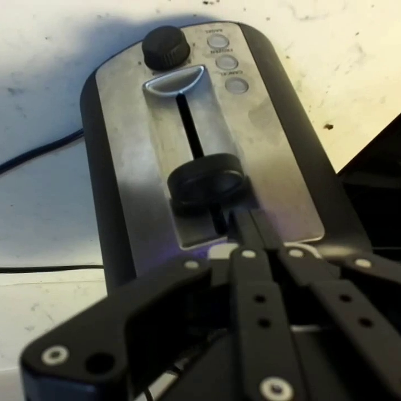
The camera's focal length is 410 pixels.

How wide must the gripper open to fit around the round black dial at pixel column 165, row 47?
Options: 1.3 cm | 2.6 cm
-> 2.6 cm
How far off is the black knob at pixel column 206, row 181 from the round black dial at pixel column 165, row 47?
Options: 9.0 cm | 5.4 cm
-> 9.0 cm
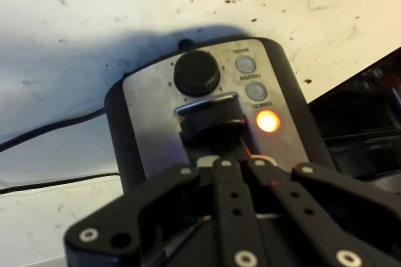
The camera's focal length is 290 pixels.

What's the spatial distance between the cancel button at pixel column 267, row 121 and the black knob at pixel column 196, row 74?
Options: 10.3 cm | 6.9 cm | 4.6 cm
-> 4.6 cm
